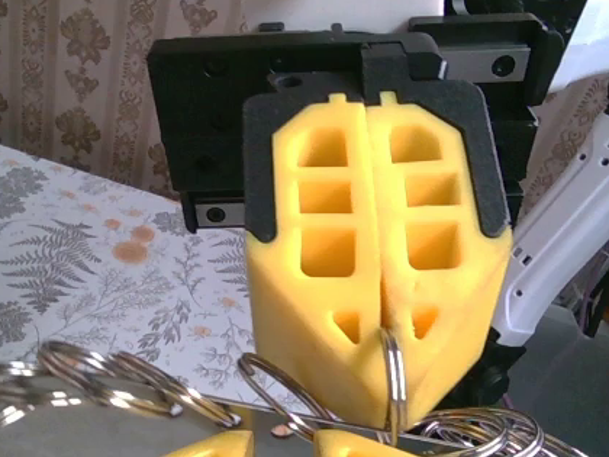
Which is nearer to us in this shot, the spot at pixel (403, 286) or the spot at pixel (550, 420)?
spot at pixel (403, 286)

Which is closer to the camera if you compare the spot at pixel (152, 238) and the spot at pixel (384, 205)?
spot at pixel (384, 205)

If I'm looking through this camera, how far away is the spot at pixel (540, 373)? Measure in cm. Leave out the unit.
69

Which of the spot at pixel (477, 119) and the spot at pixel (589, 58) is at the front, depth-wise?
spot at pixel (477, 119)

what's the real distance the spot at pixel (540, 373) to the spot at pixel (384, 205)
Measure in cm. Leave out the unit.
67

